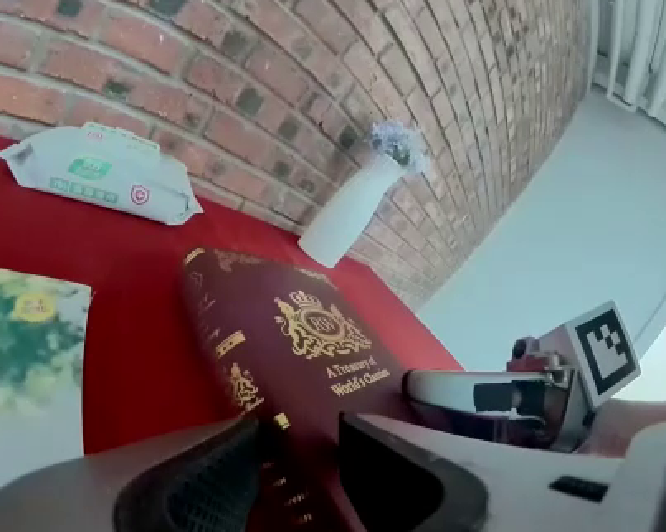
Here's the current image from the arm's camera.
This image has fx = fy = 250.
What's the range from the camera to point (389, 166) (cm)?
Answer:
Looks like 44.3 centimetres.
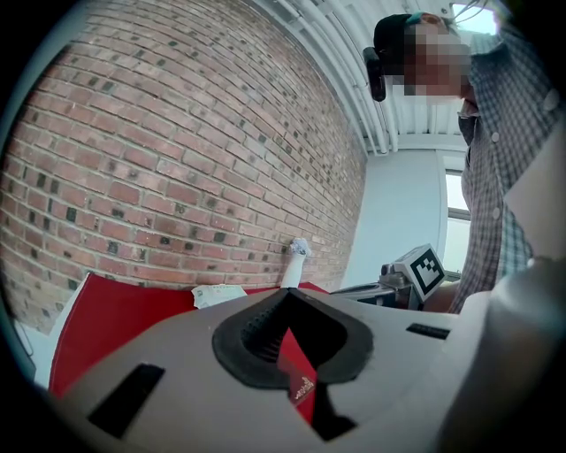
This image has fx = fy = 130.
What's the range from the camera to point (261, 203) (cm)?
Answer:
Looks like 60.1 centimetres.
